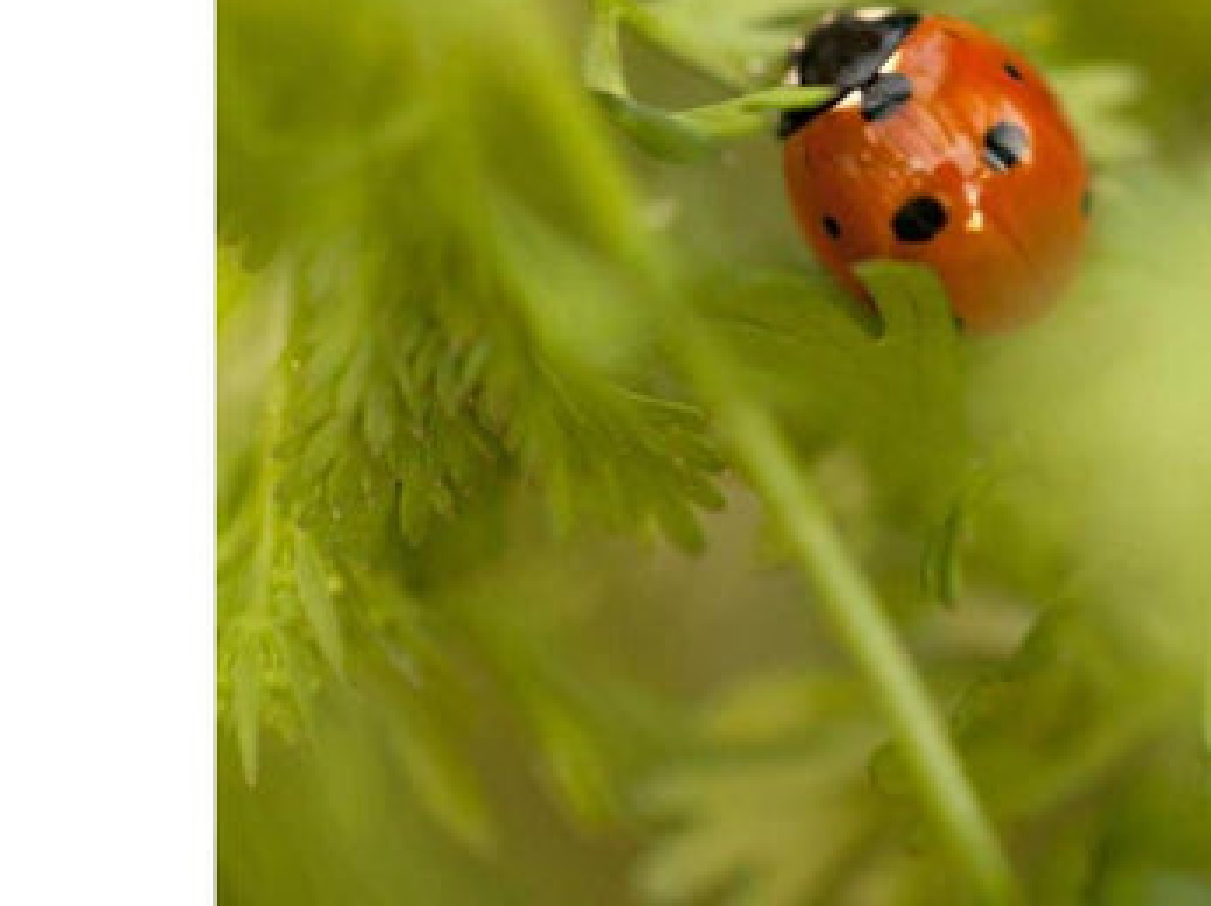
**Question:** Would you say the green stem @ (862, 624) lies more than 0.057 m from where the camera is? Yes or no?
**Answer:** Yes.

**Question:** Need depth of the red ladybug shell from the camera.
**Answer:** Somewhere near 0.083 m.

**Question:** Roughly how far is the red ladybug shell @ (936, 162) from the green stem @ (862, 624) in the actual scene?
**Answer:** Just about 0.009 m.

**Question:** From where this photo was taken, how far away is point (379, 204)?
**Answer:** 0.085 m, roughly.

